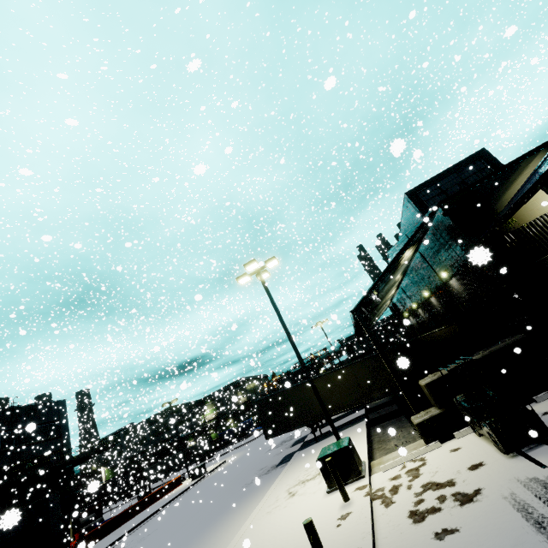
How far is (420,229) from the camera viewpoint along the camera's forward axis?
12688mm

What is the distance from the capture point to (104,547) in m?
19.6

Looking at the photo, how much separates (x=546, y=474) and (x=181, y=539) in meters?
15.9

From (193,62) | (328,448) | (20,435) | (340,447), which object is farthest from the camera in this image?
(20,435)

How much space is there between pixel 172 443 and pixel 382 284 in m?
77.9

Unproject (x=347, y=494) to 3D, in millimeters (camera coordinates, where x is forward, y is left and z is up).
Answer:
(8445, -2256, -6796)

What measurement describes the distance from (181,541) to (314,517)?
9635 millimetres

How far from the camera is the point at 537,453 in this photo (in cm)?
643

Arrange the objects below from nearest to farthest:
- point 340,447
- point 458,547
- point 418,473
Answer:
1. point 458,547
2. point 418,473
3. point 340,447

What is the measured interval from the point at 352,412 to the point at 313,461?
1071 cm

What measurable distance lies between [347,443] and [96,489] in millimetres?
8868

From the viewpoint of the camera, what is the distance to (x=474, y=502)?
19.3 feet

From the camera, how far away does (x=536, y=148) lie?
12203mm

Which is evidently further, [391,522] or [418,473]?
[418,473]

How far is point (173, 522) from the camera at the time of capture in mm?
18109

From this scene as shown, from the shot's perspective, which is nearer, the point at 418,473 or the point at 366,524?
the point at 366,524

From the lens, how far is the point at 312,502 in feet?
31.4

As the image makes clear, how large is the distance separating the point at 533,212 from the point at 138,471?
3450 inches

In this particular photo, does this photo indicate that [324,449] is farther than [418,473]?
Yes

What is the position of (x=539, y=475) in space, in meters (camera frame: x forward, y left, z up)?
(5.70, -5.52, -4.20)

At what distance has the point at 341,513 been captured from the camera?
7.84m

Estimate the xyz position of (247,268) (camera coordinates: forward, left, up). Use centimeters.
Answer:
(1399, 133, 28)

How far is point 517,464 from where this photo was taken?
6.39 meters
